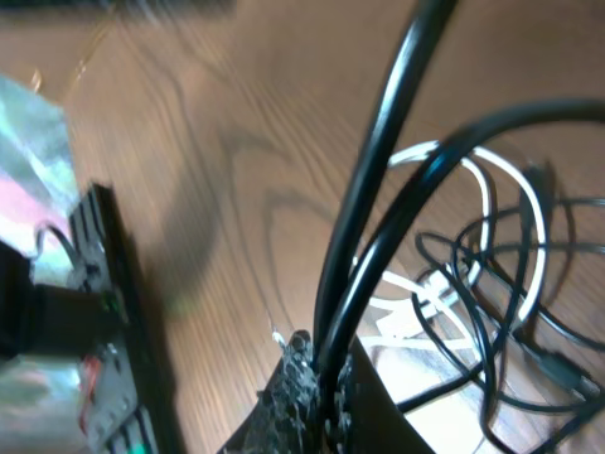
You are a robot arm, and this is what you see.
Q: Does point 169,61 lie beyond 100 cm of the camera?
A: no
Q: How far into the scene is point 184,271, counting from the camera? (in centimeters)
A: 36.5 cm
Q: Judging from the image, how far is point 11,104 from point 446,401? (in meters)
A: 0.877 m
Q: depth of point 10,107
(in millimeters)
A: 758 mm
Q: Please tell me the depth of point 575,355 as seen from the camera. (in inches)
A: 6.8 in
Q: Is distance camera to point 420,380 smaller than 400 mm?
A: yes
